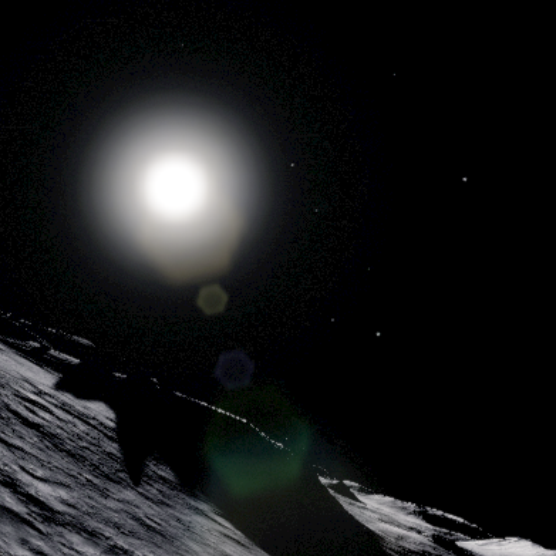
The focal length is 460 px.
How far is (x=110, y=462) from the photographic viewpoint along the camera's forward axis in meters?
14.2

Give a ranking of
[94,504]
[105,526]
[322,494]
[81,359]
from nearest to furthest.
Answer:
[105,526] → [94,504] → [322,494] → [81,359]

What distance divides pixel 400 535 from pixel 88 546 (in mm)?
50361

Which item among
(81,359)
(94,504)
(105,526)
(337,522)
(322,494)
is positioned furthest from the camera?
(81,359)

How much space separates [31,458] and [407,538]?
49.7 m

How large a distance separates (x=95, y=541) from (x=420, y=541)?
51842 mm

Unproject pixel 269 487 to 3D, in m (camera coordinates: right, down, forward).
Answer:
(-0.66, 14.13, 29.05)

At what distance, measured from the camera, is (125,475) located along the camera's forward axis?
13.8 meters

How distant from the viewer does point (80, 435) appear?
15.6 meters

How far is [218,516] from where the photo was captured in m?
15.3

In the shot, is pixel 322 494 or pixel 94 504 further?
pixel 322 494

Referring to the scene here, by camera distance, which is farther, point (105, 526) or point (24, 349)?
point (24, 349)

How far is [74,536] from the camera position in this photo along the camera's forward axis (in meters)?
7.64

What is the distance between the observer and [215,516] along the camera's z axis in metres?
15.1

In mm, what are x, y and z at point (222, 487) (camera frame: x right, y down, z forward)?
(-2852, 10677, 21678)

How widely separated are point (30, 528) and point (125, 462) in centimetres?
888

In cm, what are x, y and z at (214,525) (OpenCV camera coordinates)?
(-212, 818, 1389)

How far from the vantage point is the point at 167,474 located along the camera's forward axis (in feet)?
57.2

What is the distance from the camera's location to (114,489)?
11.7m

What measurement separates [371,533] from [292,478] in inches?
462

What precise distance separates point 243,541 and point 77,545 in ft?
26.6

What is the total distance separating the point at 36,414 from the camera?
15.0 metres
